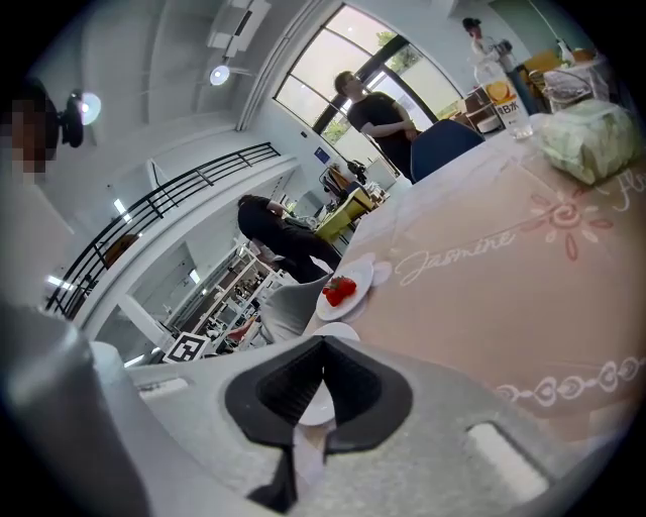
How far away does the surface at (228, 171) sit from the point where this was shot?
[1] 2.99 m
[2] 1.55 m
[3] 5.78 m
1
The surface at (306, 122) or the surface at (431, 267): which one is farther away from the camera?
[1] the surface at (306, 122)
[2] the surface at (431, 267)
1
Quick one: depth of the surface at (321, 130)?
[1] 14.33 m
[2] 7.02 m
[3] 3.44 m
[4] 29.27 m
3
Less than 1 m from the camera: is that where the surface at (303, 288) is?
[1] Yes
[2] No
1
Which is further into the scene, the surface at (227, 133) or the surface at (326, 332)?
[1] the surface at (227, 133)
[2] the surface at (326, 332)
1
